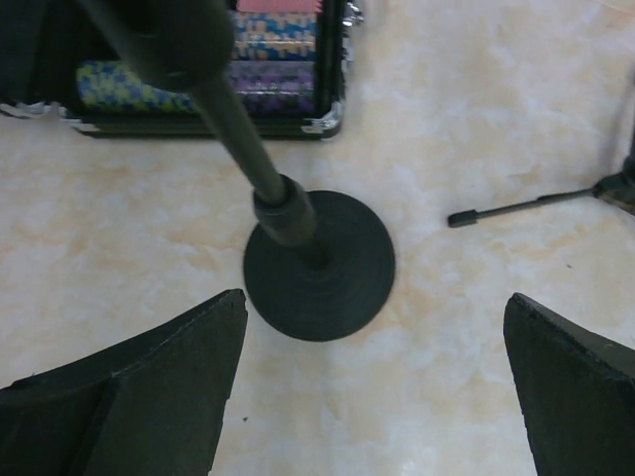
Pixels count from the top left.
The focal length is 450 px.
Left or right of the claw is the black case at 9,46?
left
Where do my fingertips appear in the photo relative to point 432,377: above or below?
Above
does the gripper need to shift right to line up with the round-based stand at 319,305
No
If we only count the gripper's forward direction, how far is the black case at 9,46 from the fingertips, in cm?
23
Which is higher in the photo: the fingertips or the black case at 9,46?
The black case at 9,46
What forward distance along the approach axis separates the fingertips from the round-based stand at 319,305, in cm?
8
